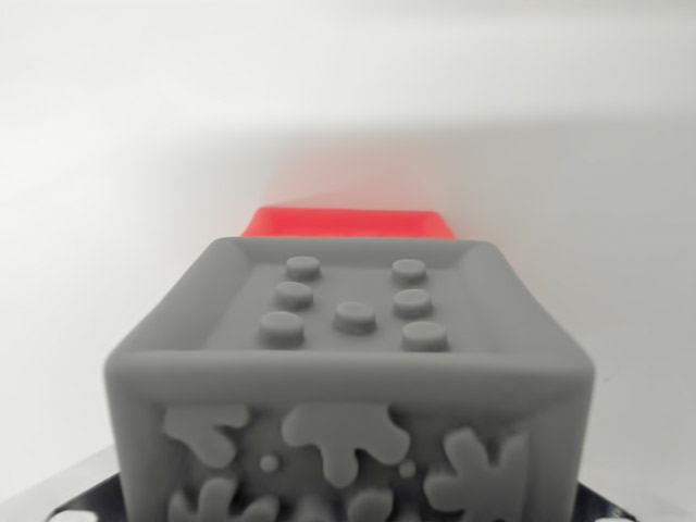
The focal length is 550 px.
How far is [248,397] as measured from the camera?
0.068 metres

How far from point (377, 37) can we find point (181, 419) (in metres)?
0.118

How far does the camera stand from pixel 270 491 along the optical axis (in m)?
0.074

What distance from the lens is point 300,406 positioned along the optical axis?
6.9cm

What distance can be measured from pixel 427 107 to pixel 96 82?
0.092 m

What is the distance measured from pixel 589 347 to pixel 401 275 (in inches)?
4.29

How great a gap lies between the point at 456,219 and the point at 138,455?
0.116 metres

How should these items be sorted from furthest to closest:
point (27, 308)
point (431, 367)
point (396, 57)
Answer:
point (27, 308), point (396, 57), point (431, 367)

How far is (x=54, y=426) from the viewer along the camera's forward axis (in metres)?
0.184

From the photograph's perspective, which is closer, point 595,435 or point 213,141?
point 213,141

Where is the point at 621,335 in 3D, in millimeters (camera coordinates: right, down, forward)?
(84, 23, 175)

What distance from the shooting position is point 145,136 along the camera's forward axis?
0.158 meters

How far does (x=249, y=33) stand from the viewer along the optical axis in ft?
0.492

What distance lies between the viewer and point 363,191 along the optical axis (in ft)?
0.532

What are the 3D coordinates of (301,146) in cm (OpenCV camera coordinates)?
(-1.6, -3.4, 15.8)

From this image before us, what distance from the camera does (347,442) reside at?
0.070 m

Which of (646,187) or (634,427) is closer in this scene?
(646,187)

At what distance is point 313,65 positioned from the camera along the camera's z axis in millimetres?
152

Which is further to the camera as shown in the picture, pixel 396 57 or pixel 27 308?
pixel 27 308

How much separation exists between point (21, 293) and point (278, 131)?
0.311ft

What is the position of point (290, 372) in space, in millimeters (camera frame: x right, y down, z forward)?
(-8, 14, 68)

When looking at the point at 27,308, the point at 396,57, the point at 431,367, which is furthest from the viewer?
the point at 27,308

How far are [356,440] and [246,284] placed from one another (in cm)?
3.4
